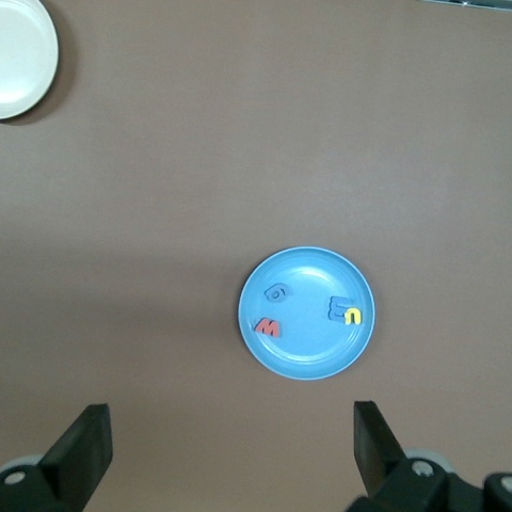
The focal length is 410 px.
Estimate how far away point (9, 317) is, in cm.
64.7
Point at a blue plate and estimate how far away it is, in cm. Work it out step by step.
Location: (306, 301)
Edge pixels: (259, 265), (353, 359)
Apparent span = sqrt((353 - 259)^2 + (359 - 265)^2) = 133 px
Physical span ≈ 19.5 cm
Depth = focal length * physical span / apparent span = 410 * 19.5 / 133 = 60.1 cm
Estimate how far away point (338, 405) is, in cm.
63.1
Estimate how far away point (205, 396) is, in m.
0.642
